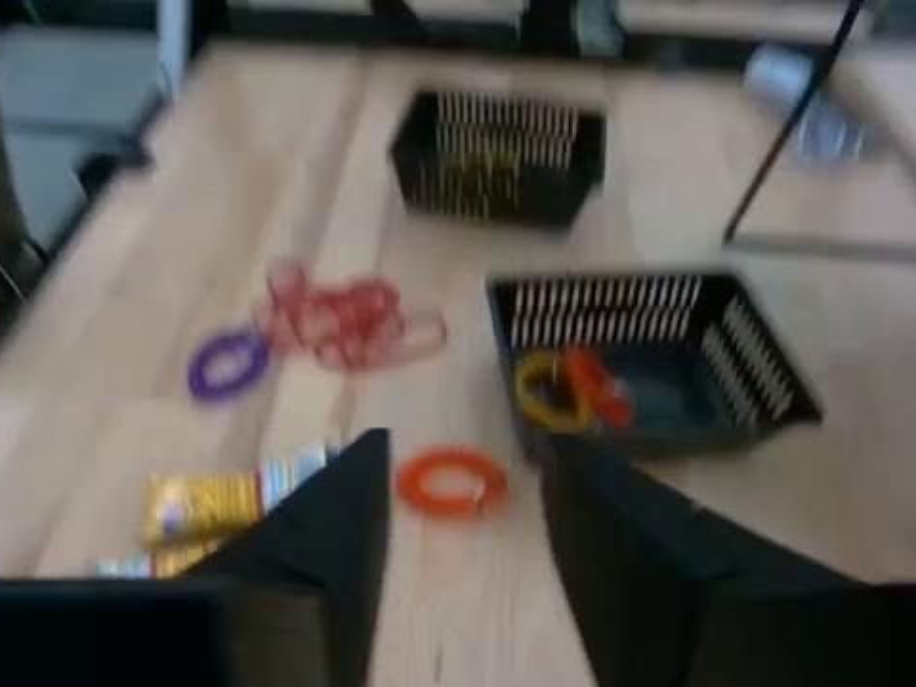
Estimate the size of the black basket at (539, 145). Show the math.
Real size ≈ 15.3 cm
Edges: (391, 148), (602, 172)
Apparent size = sqrt((602 - 391)^2 + (172 - 148)^2) = 212 px
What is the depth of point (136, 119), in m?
0.572
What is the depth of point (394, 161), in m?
0.447
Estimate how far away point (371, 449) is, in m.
0.094
